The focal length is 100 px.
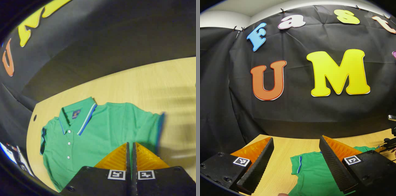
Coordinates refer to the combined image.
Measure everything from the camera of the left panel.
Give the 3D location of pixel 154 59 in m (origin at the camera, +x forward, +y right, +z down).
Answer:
(0.254, 0.159, -0.139)

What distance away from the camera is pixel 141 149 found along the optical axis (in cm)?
10.5

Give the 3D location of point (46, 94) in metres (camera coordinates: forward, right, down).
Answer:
(0.520, -0.298, -0.030)

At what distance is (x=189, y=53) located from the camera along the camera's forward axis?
191 mm

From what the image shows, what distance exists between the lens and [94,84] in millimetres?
356

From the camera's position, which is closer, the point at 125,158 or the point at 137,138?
the point at 125,158

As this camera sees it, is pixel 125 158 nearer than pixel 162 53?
Yes

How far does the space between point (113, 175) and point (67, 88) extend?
17.03 inches

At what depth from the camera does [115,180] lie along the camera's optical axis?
49 millimetres

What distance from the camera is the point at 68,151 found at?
0.231 m

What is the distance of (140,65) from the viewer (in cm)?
28.8

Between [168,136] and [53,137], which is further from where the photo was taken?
[53,137]

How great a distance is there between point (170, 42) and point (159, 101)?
0.619ft

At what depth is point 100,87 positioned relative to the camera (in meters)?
0.326

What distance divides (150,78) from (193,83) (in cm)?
11.3

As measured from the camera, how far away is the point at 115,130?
0.203 meters

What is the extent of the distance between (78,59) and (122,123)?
0.786ft

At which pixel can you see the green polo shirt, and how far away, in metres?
(95, 135), 0.224 metres
